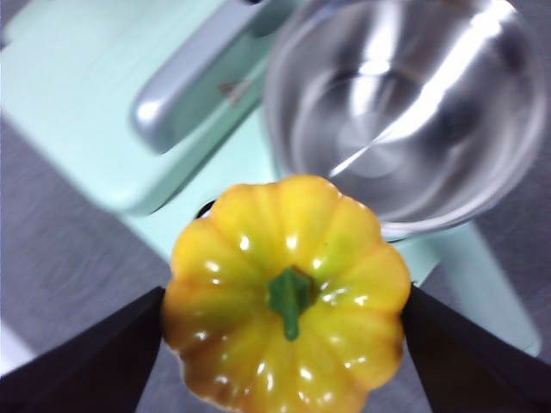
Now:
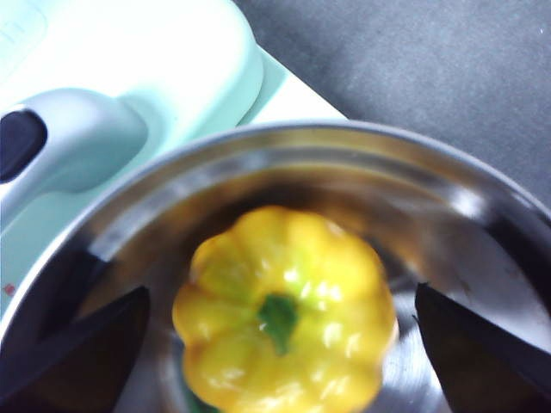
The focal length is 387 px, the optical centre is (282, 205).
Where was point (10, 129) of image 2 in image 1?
out of view
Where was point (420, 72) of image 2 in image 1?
hidden
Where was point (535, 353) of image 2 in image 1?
on the gripper
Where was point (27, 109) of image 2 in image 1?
out of view
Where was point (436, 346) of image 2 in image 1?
on the gripper
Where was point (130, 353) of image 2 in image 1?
on the gripper
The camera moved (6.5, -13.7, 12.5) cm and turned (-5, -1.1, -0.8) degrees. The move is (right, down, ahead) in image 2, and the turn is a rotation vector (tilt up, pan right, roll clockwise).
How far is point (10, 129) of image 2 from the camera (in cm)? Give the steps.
Match in image 1: out of view, so can't triangulate
Depth by eye ~ 10.8 cm
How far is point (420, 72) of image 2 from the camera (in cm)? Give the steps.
Match in image 1: hidden, so can't triangulate
Depth by eye ~ 23.5 cm
